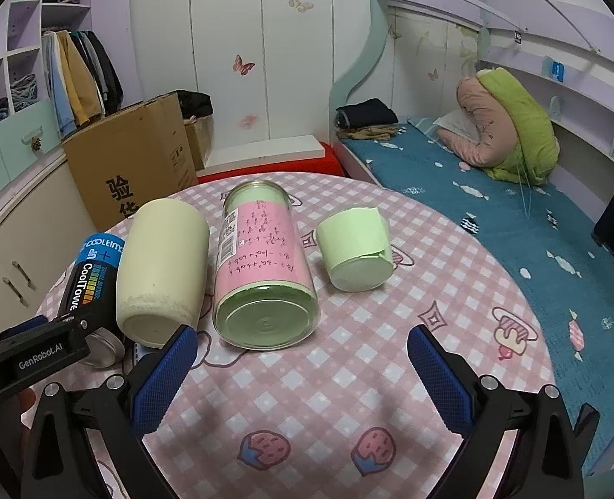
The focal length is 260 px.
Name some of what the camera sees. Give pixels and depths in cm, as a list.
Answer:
- small light green cup (355, 246): 18.2 cm
- teal cover (515, 217): 77.1 cm
- cream cup (161, 273): 15.2 cm
- round pink checked table (345, 405): 14.5 cm
- red-and-white bench (269, 158): 128.7 cm
- blue-and-black CoolTowel can (90, 277): 15.4 cm

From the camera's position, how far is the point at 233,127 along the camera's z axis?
1415 mm

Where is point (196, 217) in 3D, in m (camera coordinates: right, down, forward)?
(-0.093, -0.028, 0.207)

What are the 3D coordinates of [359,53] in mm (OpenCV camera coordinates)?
(319, -1173, 1220)

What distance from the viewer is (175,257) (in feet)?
0.544

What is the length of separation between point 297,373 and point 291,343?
2.2 centimetres

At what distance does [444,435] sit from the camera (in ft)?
0.388

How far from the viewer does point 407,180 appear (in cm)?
97.0

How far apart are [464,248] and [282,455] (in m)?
0.256

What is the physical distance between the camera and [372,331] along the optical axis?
187 mm

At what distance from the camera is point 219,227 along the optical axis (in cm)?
29.5

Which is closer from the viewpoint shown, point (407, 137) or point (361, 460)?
point (361, 460)

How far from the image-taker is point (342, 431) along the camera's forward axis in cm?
13.1

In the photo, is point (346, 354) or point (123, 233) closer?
point (346, 354)

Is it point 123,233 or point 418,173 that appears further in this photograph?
point 418,173

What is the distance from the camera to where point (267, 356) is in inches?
6.90

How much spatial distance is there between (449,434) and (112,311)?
25.5 centimetres

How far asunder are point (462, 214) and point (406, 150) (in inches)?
22.57
